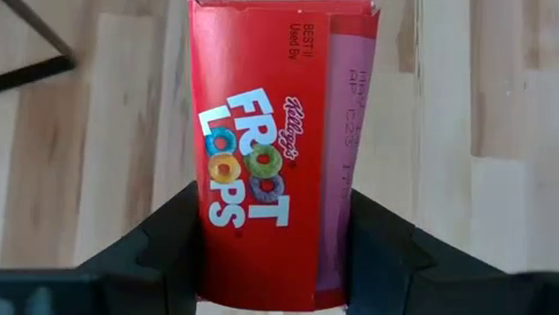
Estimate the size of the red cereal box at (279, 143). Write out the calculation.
True size ≈ 6.5 cm
Endpoints: (275, 310), (283, 1)
Size in pixels = √((283 − 275)² + (310 − 1)²) = 309 px
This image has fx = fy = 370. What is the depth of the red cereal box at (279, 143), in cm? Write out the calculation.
Distance = focal length × true size / size in pixels = 370 × 6.5 / 309 = 7.8 cm
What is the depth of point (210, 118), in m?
0.077
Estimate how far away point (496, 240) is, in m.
0.258
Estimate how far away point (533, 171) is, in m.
0.266
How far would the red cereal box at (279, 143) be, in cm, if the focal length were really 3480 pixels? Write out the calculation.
Distance = focal length × true size / size in pixels = 3480 × 6.5 / 309 = 73.2 cm
